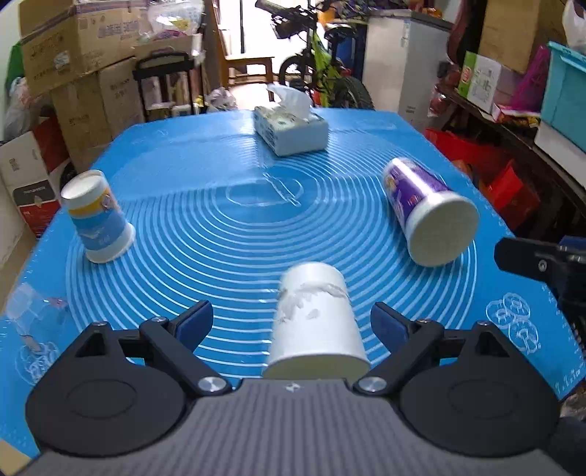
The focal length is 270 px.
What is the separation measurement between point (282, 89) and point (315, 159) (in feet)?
0.415

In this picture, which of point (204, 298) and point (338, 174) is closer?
point (204, 298)

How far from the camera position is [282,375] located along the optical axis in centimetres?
11.9

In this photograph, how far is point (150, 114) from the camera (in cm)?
75.0

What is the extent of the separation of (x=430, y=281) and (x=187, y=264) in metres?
0.237

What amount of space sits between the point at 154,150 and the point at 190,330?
1.419 feet

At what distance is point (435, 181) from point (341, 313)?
17.7 cm

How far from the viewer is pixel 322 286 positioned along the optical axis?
16.9 centimetres

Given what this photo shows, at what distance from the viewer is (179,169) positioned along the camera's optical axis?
0.380 metres

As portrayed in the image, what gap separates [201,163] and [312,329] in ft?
1.110

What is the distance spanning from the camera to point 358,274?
0.814ft

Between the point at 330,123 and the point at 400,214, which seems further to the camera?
the point at 330,123

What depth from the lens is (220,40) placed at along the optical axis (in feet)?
4.667

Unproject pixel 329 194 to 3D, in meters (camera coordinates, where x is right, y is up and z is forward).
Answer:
(0.045, 0.056, 0.337)

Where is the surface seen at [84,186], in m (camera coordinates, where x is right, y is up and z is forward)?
(-0.205, 0.051, 0.207)

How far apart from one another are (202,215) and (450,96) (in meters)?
1.178

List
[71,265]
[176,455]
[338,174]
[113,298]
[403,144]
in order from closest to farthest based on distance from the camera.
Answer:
1. [176,455]
2. [113,298]
3. [71,265]
4. [338,174]
5. [403,144]

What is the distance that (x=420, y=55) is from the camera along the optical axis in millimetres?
1029

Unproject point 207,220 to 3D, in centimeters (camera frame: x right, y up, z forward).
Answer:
(-9.7, 2.1, 29.8)

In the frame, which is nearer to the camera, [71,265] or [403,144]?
[71,265]

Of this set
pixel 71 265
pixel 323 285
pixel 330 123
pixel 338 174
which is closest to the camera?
pixel 323 285

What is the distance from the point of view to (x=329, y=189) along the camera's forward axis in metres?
0.344

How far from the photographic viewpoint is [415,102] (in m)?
1.218
